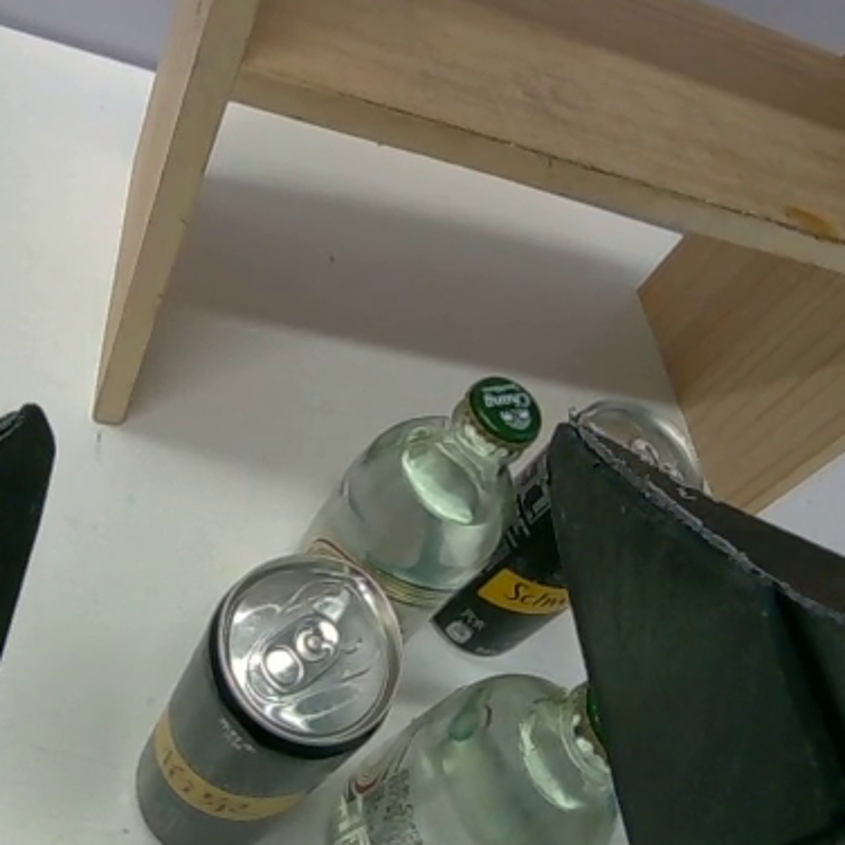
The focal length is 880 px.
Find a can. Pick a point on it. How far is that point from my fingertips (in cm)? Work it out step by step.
Where the fingertips would meet: at (296, 439), depth ~ 14.9 cm
Can: at (293, 675), depth ~ 23.8 cm
Ahead = object depth - fingertip depth = 23.8 - 14.9 = 8.9 cm
Right of the fingertips ~ -0.4 cm
Down from the fingertips ~ 7.5 cm
Distance = sqrt(ahead**2 + right**2 + down**2) = sqrt(8.9**2 + (-0.4)**2 + 7.5**2) = 11.6 cm
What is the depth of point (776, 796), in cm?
7.4
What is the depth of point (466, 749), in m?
0.271
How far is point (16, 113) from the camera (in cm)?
55.3
